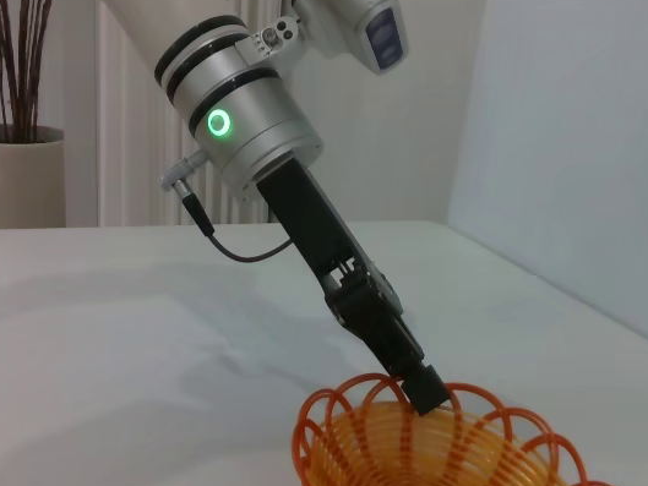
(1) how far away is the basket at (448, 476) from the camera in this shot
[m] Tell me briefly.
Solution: The distance between the lens and the basket at (448, 476) is 0.350 metres.
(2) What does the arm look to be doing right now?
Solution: It seems to be reaching its gripper to the rim of a woven container, maybe to grasp or move it.
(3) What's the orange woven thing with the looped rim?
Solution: A basket
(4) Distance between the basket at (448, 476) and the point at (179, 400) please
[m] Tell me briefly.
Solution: The straight-line distance between the basket at (448, 476) and the point at (179, 400) is 0.168 metres.
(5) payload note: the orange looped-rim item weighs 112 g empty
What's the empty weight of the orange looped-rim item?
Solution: 112 g
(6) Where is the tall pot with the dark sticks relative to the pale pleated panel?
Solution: The pot is to the left of the pleated panel.
